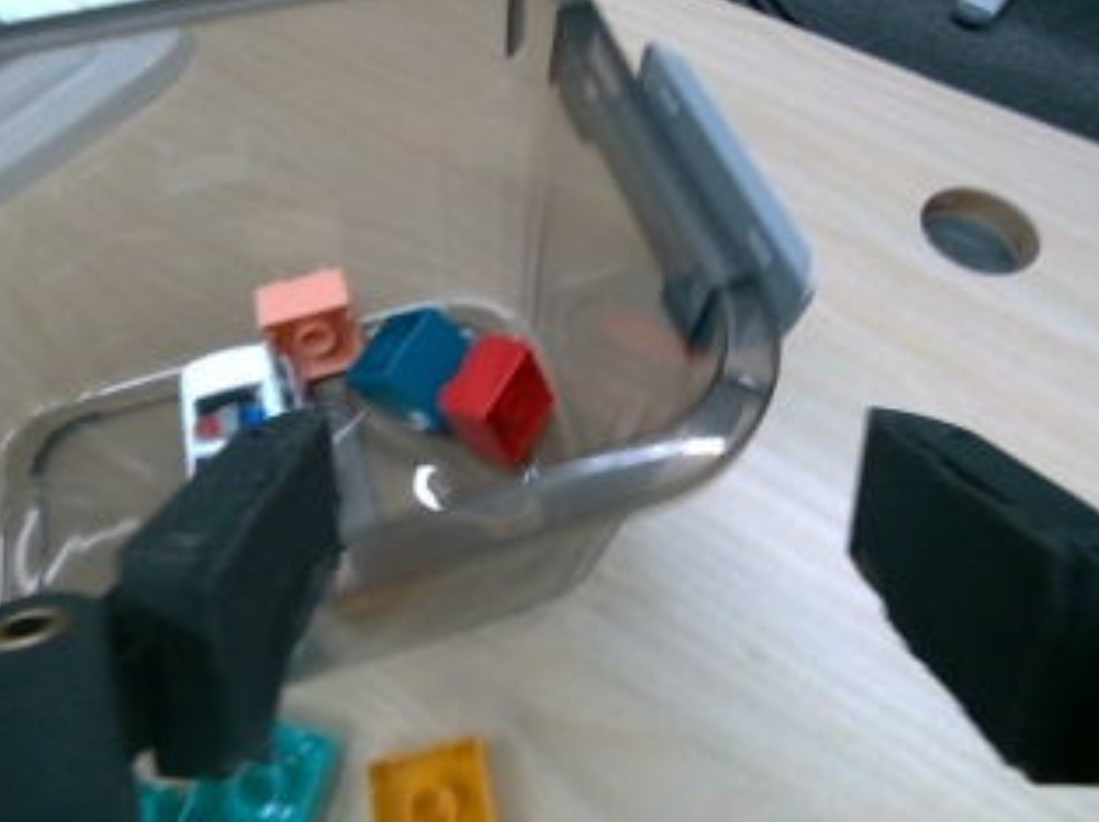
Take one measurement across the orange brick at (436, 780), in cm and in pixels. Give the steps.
Real span ≈ 3.2 cm
Edges: (369, 780), (488, 780)
Span in pixels = 488 − 369 = 119 px
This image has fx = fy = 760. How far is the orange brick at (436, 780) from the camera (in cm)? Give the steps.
Depth = focal length × real span ÷ span in pixels = 760 × 3.2 ÷ 119 = 20.4 cm
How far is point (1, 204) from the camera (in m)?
0.22
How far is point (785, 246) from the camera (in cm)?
17.1
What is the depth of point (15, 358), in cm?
28.8
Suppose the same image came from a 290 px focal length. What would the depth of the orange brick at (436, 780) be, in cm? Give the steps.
Depth = focal length × real span ÷ span in pixels = 290 × 3.2 ÷ 119 = 7.8 cm
